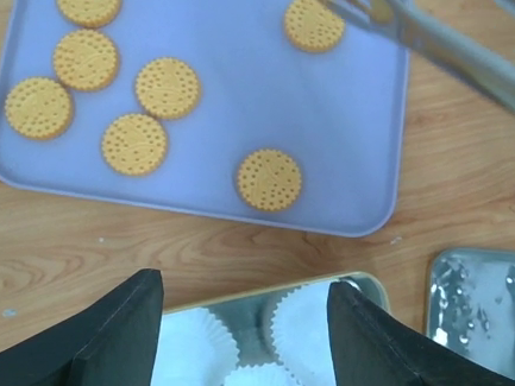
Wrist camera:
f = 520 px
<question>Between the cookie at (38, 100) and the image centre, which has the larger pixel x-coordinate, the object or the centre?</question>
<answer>The centre</answer>
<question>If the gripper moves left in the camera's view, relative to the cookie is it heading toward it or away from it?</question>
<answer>Toward it</answer>
